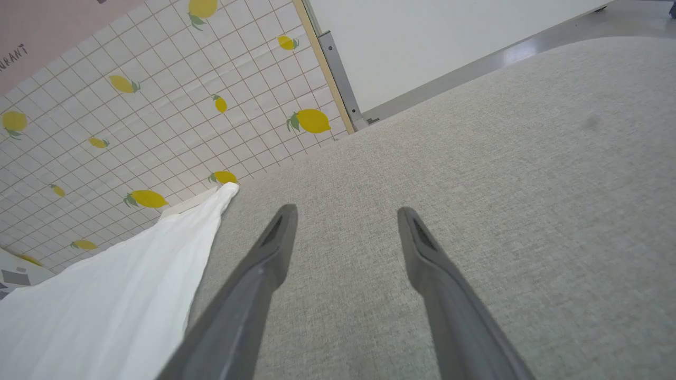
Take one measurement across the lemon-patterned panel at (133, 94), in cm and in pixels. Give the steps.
Physical size ≈ 49.2 cm
Edge pixels: (103, 28), (182, 199)
Apparent size = √((182 − 103)² + (199 − 28)²) = 188 px
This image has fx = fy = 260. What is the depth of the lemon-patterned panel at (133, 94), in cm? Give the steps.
Depth = focal length × physical size / apparent size = 260 × 49.2 / 188 = 68.0 cm
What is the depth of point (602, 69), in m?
0.206
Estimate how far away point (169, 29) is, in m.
0.578
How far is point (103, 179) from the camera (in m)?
0.766
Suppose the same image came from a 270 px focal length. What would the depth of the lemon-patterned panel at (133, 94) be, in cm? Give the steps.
Depth = focal length × physical size / apparent size = 270 × 49.2 / 188 = 70.7 cm
